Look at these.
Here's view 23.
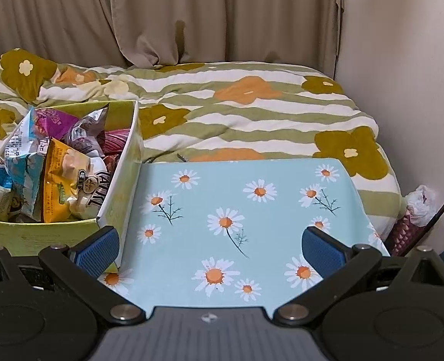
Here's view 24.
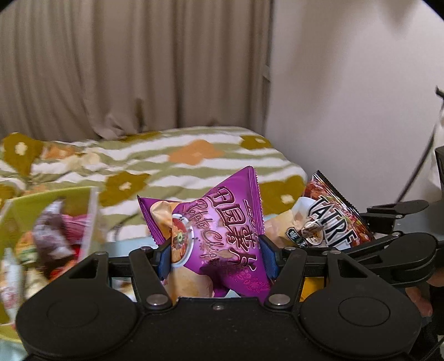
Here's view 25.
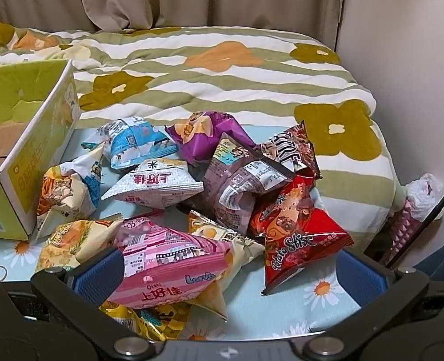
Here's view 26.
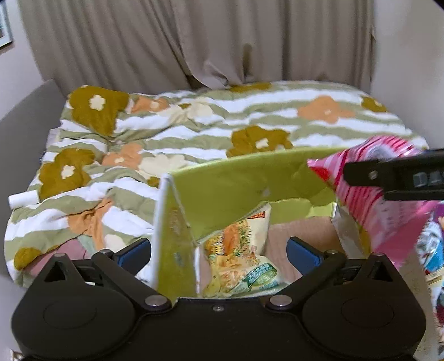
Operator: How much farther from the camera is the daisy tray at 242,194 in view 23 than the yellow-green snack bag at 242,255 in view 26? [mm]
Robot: 302mm
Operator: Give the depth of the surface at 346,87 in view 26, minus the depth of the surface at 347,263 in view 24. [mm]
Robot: 1006mm
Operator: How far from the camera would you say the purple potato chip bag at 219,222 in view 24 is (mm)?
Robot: Approx. 141mm
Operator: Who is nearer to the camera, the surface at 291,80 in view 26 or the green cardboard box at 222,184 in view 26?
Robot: The green cardboard box at 222,184 in view 26
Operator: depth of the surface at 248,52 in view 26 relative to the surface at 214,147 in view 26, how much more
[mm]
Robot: Approx. 219mm
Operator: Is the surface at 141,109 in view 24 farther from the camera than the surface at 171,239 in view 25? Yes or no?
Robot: Yes
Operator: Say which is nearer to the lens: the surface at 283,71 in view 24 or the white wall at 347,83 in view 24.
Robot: The white wall at 347,83 in view 24
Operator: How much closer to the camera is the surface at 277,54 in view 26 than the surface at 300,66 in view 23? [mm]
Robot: 411mm
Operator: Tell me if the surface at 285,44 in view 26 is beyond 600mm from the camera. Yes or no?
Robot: Yes
